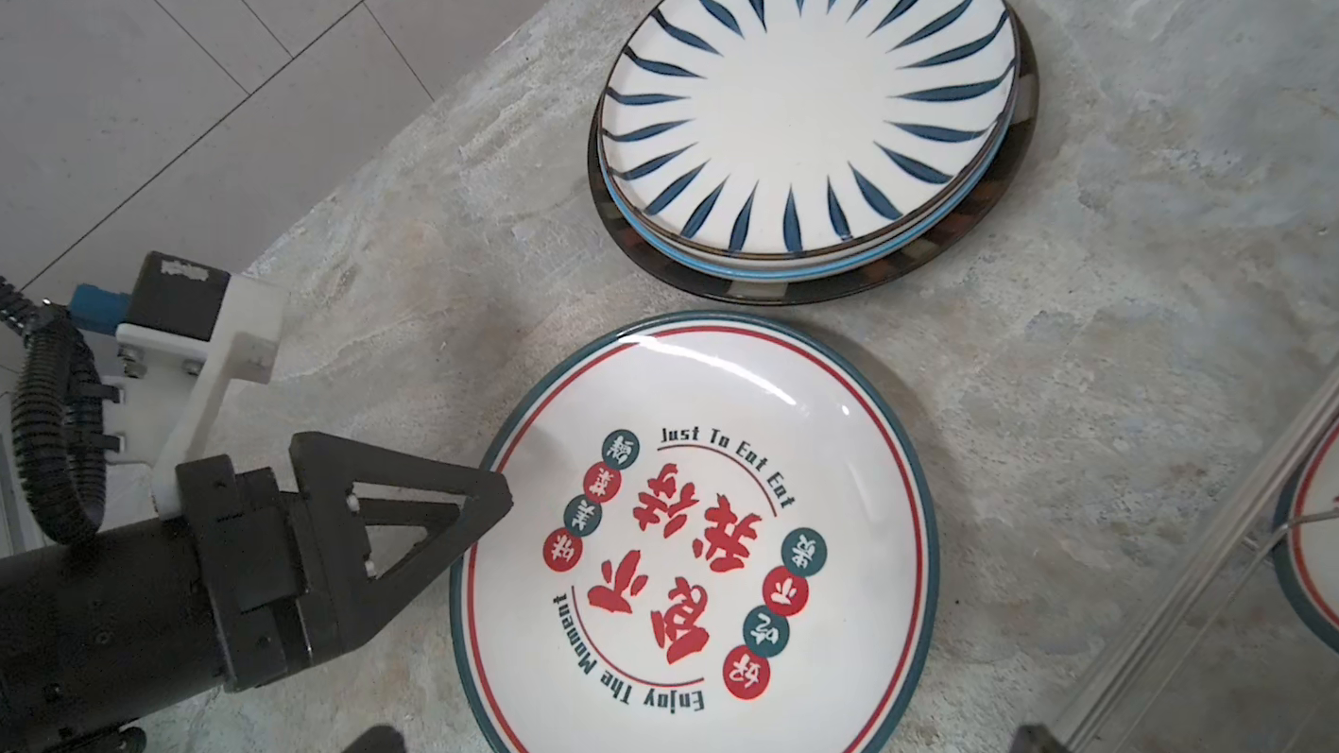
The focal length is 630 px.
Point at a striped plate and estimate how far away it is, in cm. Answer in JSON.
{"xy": [813, 87], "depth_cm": 32.3}
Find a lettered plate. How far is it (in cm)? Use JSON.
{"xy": [694, 603], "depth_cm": 26.0}
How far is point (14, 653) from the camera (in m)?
0.175
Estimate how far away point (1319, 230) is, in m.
0.262
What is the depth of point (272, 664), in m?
0.191
